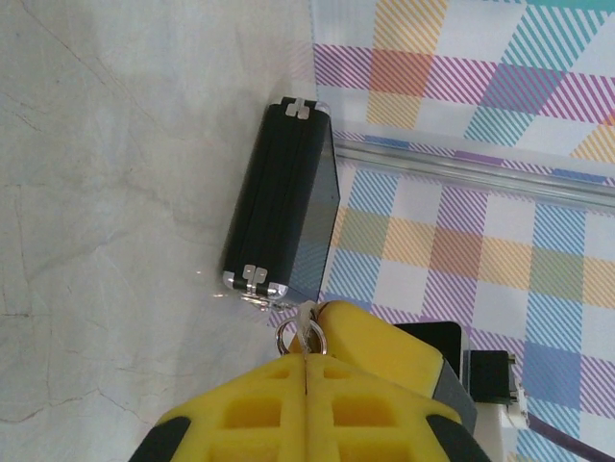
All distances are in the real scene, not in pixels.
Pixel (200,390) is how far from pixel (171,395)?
About 2.7 inches
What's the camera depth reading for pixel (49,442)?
About 7.6 inches
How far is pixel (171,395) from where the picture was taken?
About 12.7 inches
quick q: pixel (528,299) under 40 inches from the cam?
Yes
